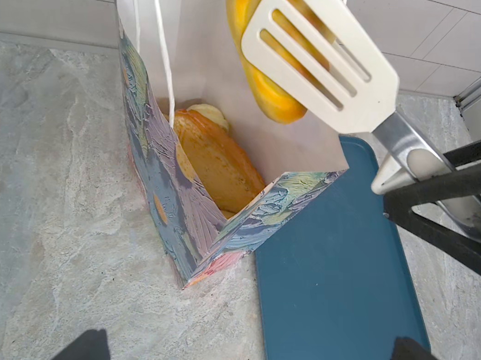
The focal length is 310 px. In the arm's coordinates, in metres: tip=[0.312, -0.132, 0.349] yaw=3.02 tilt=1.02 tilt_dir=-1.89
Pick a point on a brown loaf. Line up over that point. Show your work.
Brown loaf: at (211, 157)
Going straight down, the gripper lands at: (162, 358)
Error right in the image ≈ 0.018 m
Error up in the image ≈ 0.176 m
Image right, in the arm's axes = (cos(yaw), sin(yaw)) = (cos(3.02), sin(3.02)) = (-0.993, 0.121)
Image up, in the arm's axes = (-sin(yaw), cos(yaw)) = (-0.121, -0.993)
Move = error right × image right + error up × image up = 0.018 × (-0.993, 0.121) + 0.176 × (-0.121, -0.993) = (-0.039, -0.173) m
Target = tip + move = (0.312, -0.132) + (-0.039, -0.173) = (0.273, -0.305) m
Distance to move = √((-0.039)² + (-0.173)²) = 0.177 m
Lined up before the move (within 0.02 m)? 0.177 ≥ 0.02, so no
